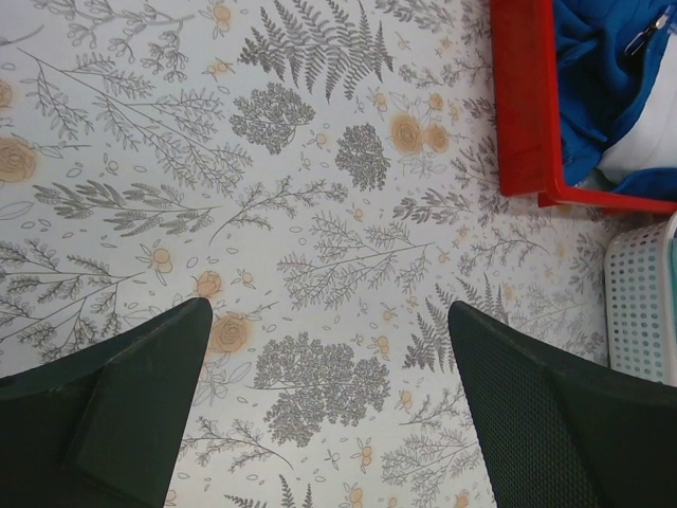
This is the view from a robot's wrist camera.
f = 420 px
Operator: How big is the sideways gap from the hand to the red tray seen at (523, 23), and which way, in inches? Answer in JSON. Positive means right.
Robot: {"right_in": 7.9}
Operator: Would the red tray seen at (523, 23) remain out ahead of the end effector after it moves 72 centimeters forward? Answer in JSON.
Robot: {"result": false}
